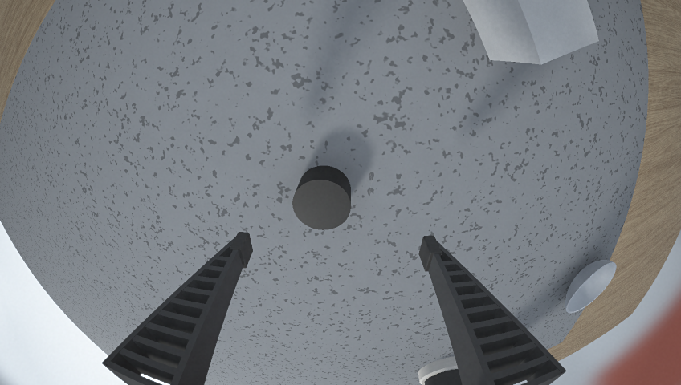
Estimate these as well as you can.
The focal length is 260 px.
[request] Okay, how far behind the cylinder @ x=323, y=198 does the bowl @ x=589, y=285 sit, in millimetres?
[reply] Approximately 73 millimetres
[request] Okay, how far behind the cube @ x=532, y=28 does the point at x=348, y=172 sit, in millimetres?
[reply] Approximately 99 millimetres
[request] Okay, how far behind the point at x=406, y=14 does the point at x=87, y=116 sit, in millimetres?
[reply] Approximately 30 millimetres
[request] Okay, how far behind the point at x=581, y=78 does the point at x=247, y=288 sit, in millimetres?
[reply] Approximately 116 millimetres
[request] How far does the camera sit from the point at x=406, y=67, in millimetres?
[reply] Approximately 142 millimetres
